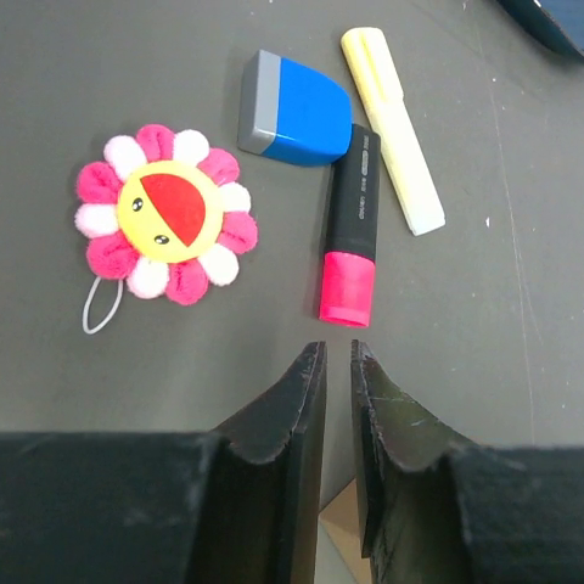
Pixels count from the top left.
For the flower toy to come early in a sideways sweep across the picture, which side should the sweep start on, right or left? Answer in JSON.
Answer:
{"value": "left"}
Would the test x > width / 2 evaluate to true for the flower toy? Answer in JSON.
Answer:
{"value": "no"}
